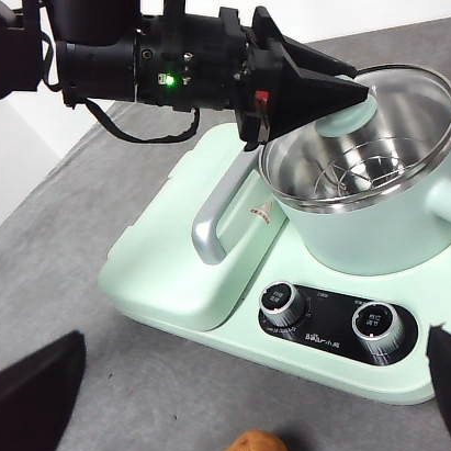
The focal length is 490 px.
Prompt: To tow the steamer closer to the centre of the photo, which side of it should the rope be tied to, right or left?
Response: left

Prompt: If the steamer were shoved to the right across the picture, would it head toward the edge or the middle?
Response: the edge

